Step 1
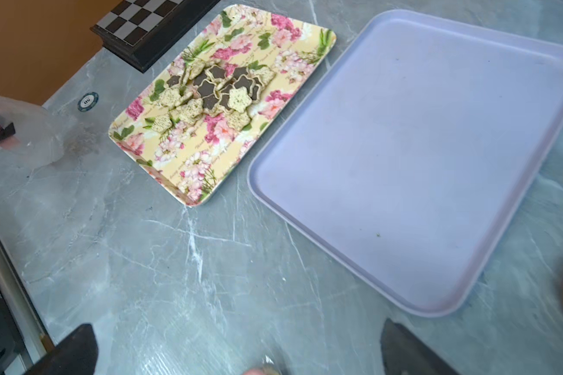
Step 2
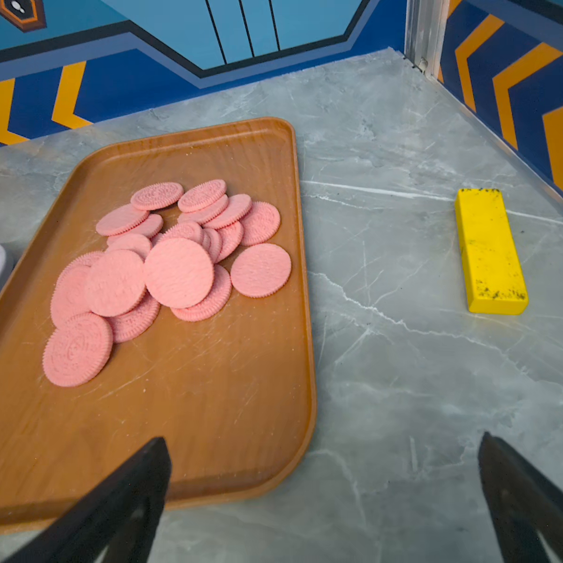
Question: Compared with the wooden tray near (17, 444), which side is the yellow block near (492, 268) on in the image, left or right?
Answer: right

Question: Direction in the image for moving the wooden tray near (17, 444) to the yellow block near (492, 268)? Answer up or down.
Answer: up

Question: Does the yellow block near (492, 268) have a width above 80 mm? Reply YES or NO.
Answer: NO

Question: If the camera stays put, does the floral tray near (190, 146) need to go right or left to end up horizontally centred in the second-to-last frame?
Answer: right

